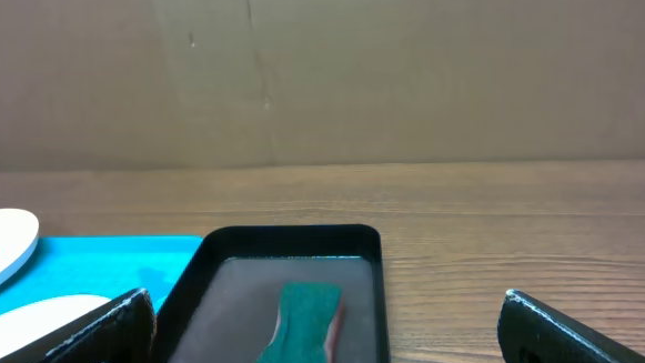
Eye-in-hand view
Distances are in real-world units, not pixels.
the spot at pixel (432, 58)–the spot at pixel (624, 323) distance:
40 cm
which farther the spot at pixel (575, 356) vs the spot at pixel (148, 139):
the spot at pixel (148, 139)
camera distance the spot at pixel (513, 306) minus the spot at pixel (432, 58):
-45 cm
